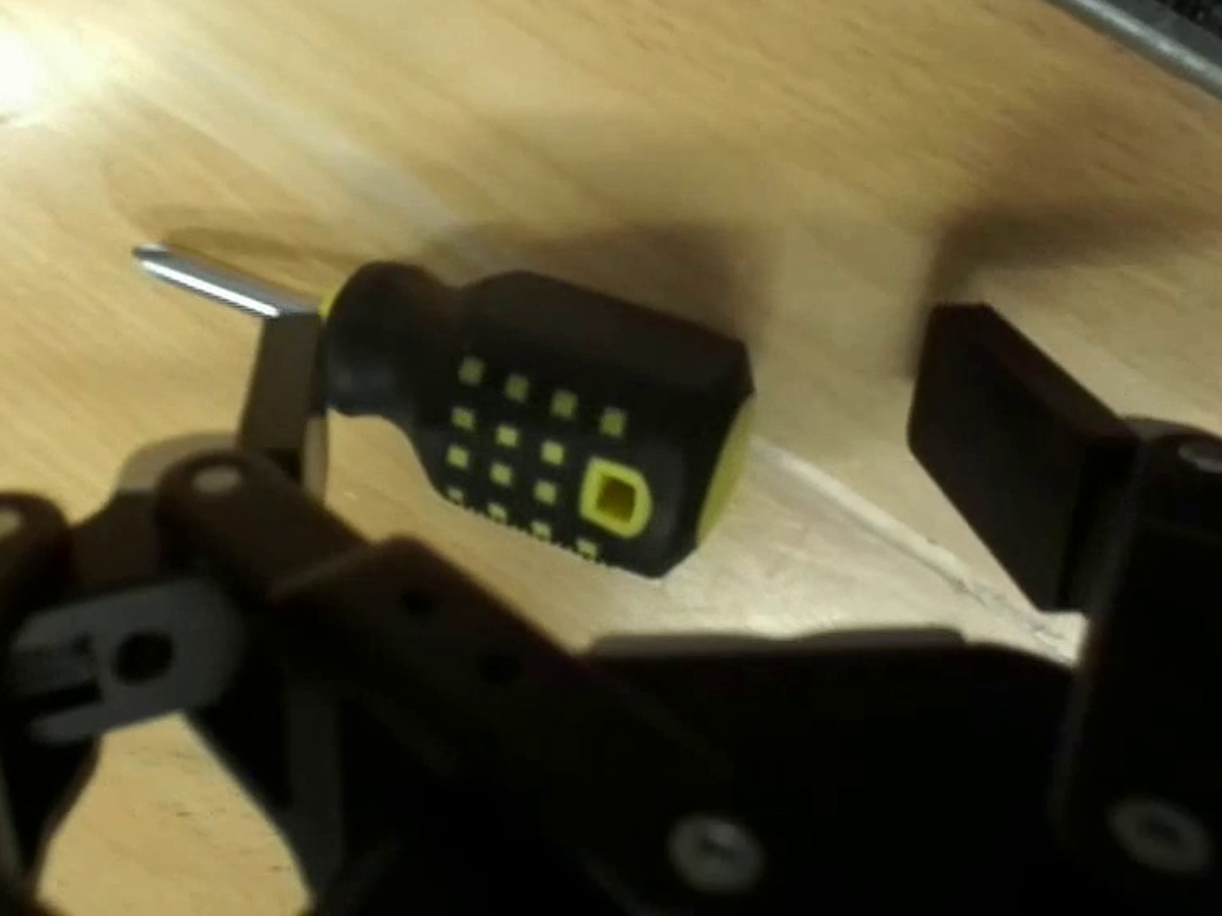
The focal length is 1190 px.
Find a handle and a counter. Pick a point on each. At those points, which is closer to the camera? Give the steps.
Handle: at (563, 427), depth ≈ 15.0 cm
Counter: at (384, 21), depth ≈ 17.1 cm
Depths: 15.0 < 17.1
Closer: handle
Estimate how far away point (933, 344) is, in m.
0.155
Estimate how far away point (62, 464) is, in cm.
22.8
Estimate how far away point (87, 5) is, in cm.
18.5
